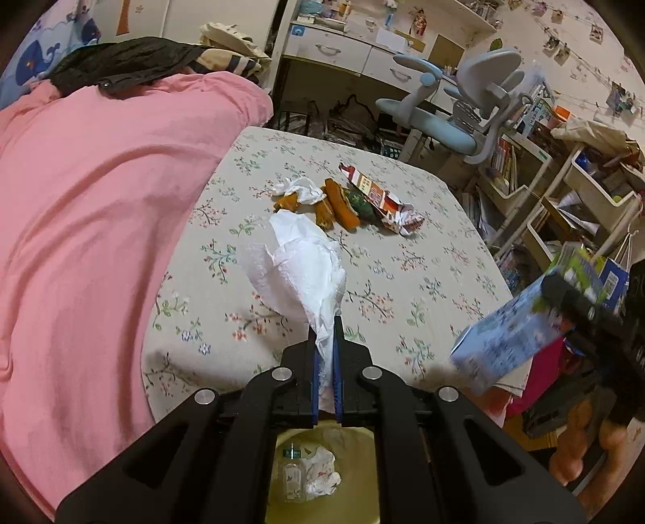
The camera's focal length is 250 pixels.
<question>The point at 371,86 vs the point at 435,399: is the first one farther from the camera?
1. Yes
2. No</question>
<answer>1. Yes</answer>
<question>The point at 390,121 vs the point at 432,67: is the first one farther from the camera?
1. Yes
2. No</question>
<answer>1. Yes</answer>
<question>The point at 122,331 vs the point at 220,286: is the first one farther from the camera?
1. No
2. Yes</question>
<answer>1. No</answer>
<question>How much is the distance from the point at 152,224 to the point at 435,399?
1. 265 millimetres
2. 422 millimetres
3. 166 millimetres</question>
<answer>1. 265 millimetres</answer>
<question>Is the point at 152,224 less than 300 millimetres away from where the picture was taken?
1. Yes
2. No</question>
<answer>1. Yes</answer>
